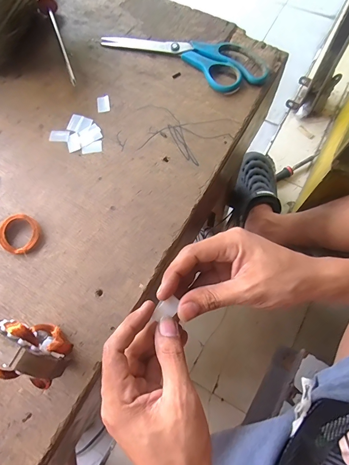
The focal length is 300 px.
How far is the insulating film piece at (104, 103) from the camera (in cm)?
39.8
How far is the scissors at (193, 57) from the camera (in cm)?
41.0
